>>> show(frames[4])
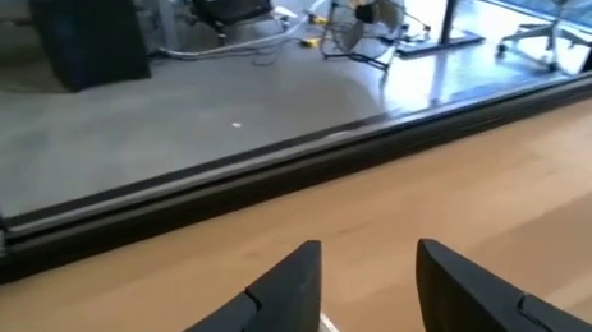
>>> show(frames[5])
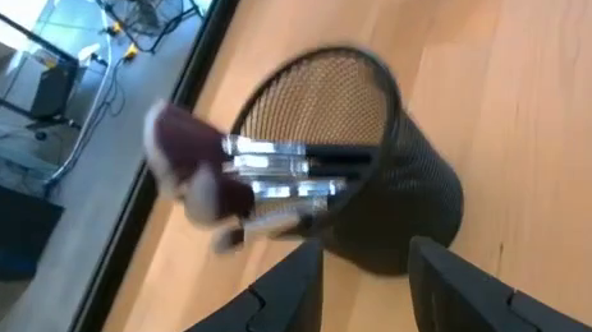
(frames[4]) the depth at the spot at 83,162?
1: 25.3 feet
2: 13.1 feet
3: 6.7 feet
3

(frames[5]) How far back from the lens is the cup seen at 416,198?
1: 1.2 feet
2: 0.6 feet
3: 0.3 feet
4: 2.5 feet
2

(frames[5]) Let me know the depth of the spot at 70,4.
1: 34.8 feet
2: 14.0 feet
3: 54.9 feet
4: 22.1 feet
2

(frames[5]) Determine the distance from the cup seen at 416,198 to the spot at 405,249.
0.1 feet.

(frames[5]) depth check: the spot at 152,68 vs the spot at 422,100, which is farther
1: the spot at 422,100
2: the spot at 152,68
2

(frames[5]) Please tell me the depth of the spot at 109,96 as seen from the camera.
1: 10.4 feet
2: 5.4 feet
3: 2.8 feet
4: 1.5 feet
1

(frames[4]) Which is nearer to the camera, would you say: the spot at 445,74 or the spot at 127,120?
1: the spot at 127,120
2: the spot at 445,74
1

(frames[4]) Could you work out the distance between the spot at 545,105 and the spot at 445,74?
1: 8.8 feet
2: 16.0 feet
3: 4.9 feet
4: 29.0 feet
1

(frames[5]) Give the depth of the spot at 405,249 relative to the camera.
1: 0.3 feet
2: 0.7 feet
2

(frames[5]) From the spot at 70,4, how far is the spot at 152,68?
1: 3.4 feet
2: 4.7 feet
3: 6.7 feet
3

